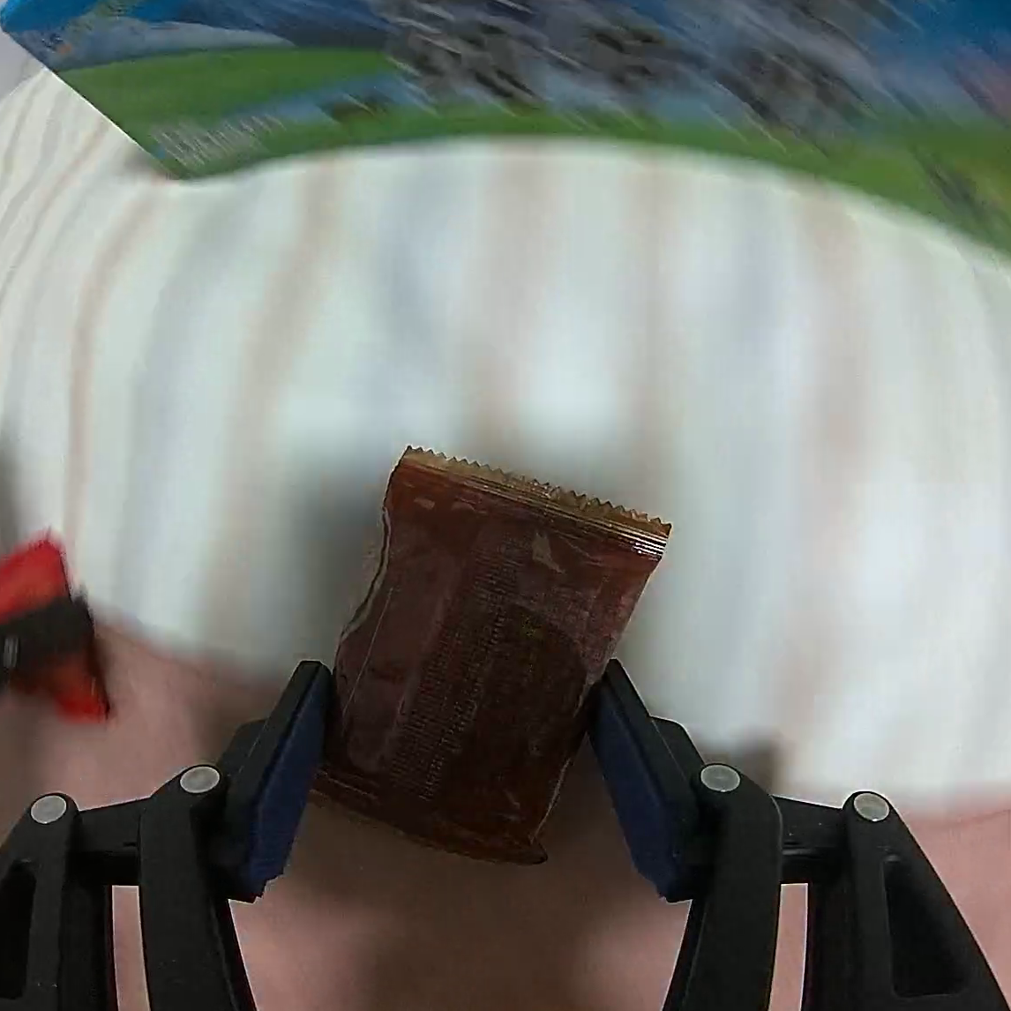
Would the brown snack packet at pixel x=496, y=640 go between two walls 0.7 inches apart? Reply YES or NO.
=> NO
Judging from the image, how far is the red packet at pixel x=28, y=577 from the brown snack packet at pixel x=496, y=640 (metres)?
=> 0.144 metres
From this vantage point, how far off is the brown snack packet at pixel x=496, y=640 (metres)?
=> 0.095 metres
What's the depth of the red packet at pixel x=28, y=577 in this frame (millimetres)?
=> 129 millimetres
